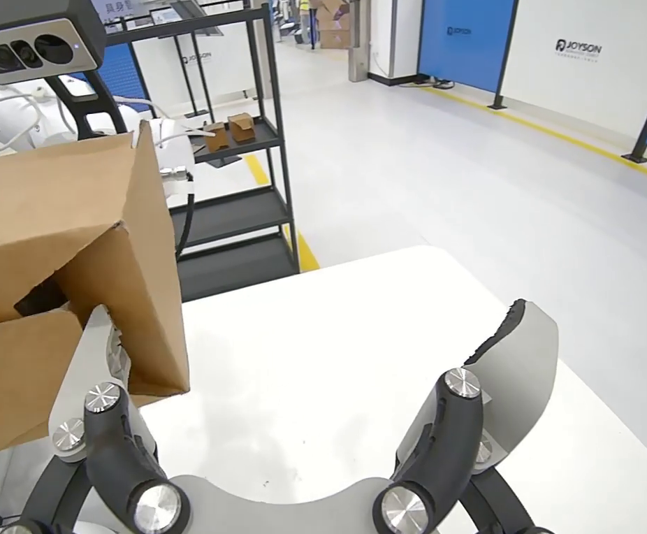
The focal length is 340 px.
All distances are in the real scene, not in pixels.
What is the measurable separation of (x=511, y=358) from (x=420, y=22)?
192.14 inches

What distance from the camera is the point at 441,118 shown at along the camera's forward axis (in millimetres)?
3315

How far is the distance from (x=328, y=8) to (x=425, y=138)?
2909mm

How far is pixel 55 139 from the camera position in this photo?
0.28m

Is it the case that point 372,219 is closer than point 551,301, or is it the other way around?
point 551,301

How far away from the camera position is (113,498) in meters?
0.06

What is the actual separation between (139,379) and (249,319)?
0.44 meters

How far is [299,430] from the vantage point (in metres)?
0.42

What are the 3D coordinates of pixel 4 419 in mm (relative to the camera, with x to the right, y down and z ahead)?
(-127, 60, 115)

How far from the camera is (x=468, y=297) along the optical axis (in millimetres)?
587

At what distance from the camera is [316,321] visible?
56.4 centimetres

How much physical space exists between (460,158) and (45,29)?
9.207 ft

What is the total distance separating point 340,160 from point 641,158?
2.15 metres

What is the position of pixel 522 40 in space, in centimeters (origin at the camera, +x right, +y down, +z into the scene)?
(170.9, -195.0, 302.5)

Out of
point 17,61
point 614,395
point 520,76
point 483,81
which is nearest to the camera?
point 17,61

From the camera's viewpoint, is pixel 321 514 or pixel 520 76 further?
pixel 520 76

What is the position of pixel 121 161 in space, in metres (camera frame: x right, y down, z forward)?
(-0.088, -0.044, 0.138)

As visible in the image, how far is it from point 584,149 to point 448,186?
123.3 cm

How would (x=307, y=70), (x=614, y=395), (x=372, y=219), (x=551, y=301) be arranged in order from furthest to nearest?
1. (x=307, y=70)
2. (x=372, y=219)
3. (x=551, y=301)
4. (x=614, y=395)

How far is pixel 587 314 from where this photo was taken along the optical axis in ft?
4.71

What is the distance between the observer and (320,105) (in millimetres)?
3913

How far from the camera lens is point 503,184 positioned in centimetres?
229.5

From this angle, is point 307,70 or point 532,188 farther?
point 307,70
